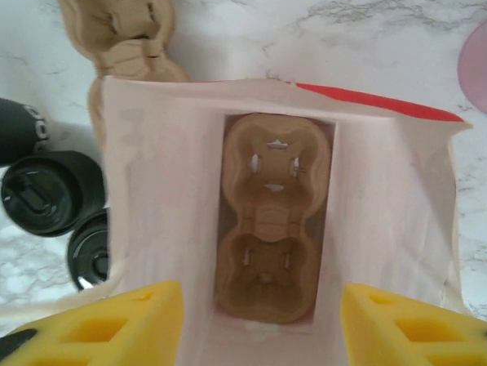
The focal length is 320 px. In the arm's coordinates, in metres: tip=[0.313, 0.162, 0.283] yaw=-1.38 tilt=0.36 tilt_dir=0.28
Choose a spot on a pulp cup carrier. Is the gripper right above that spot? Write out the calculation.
Pulp cup carrier: at (273, 228)
Where the gripper would land: (271, 189)
Error right in the image ≈ 0.002 m
Error up in the image ≈ -0.036 m
Image right, in the arm's axes = (cos(yaw), sin(yaw)) = (cos(-1.38), sin(-1.38)) = (0.190, -0.982)
Image up, in the arm's axes = (-sin(yaw), cos(yaw)) = (0.982, 0.190)
Move = error right × image right + error up × image up = 0.002 × (0.190, -0.982) + (-0.036) × (0.982, 0.190) = (-0.035, -0.009) m
Goal = tip + move = (0.313, 0.162) + (-0.035, -0.009) = (0.278, 0.153) m
Length of the move = √((-0.035)² + (-0.009)²) = 0.036 m
Lined up (within 0.02 m)? 0.036 ≥ 0.02, so no
